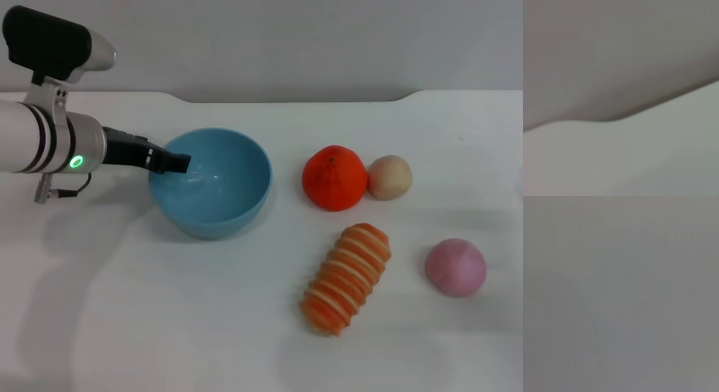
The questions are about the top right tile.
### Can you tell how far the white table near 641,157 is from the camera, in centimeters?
Estimated at 30.0 centimeters.

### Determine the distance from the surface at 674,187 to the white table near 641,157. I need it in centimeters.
Roughly 3.4 centimeters.

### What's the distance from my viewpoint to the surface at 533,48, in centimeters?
Close to 27.6 centimeters.

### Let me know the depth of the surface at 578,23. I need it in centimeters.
It's about 27.8 centimeters away.

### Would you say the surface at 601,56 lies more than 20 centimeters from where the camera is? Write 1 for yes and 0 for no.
1

